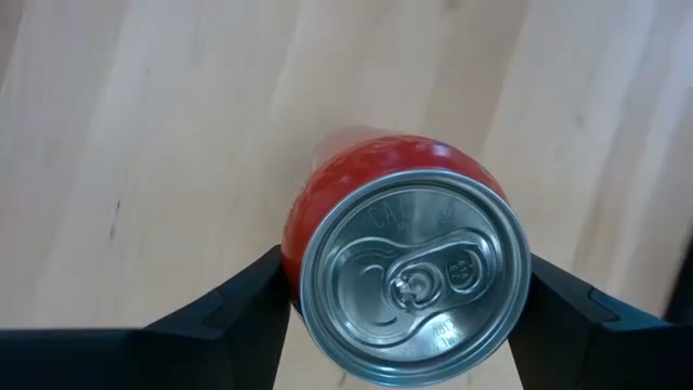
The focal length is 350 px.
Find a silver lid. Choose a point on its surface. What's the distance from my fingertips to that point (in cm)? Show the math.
Where the fingertips would meet: pixel (382, 260), depth ≈ 11.0 cm
Silver lid: pixel (415, 271), depth ≈ 8.0 cm
Forward = object depth - fingertip depth = 8.0 - 11.0 = -3.0 cm
Right of the fingertips ≈ 0.5 cm
Down from the fingertips ≈ -0.2 cm
Distance = sqrt(forward^2 + right^2 + down^2) = sqrt((-3.0)^2 + 0.5^2 + (-0.2)^2) = 3.0 cm
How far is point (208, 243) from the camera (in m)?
0.216
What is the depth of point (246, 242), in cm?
22.0
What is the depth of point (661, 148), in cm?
26.2
